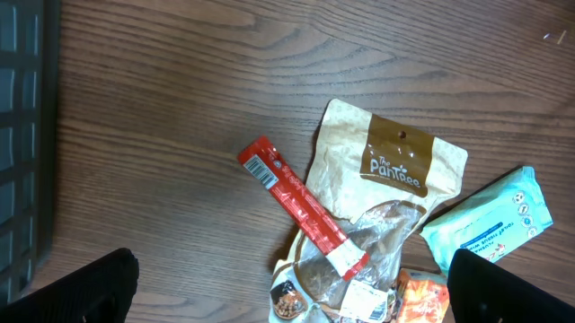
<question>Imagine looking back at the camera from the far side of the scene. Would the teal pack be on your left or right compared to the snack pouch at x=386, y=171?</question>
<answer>left</answer>
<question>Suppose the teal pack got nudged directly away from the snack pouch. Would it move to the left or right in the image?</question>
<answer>right</answer>
